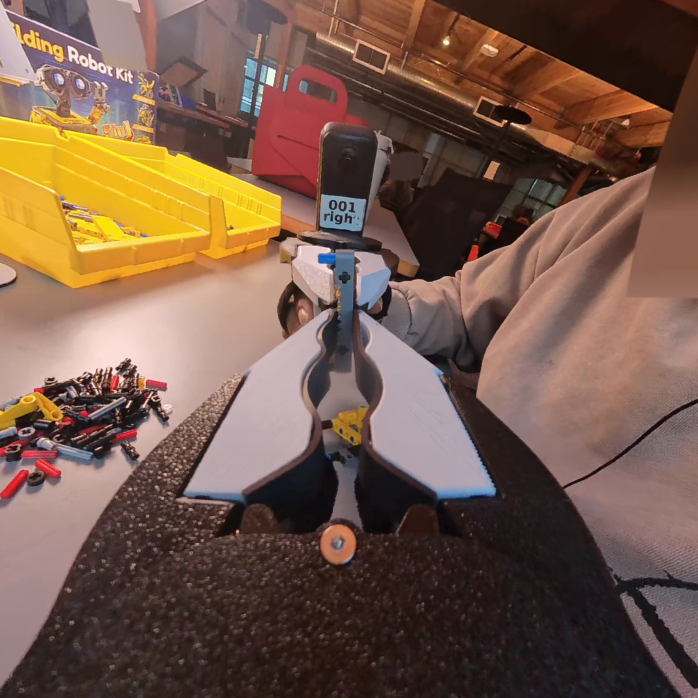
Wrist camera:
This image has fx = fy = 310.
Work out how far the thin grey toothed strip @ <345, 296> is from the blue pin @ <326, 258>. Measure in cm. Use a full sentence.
The thin grey toothed strip @ <345, 296> and the blue pin @ <326, 258> sit about 1.8 cm from each other.
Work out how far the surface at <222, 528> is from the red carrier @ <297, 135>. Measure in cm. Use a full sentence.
The surface at <222, 528> and the red carrier @ <297, 135> sit about 113.6 cm from each other.
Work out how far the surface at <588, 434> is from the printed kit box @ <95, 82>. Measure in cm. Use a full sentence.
The surface at <588, 434> and the printed kit box @ <95, 82> sit about 81.4 cm from each other.
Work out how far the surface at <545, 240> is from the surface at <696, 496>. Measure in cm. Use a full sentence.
The surface at <545, 240> and the surface at <696, 496> sit about 27.7 cm from each other.
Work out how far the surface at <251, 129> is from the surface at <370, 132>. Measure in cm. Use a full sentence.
The surface at <251, 129> and the surface at <370, 132> sit about 424.8 cm from each other.
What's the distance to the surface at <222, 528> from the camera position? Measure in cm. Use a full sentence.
The photo places the surface at <222, 528> at a depth of 5.8 cm.
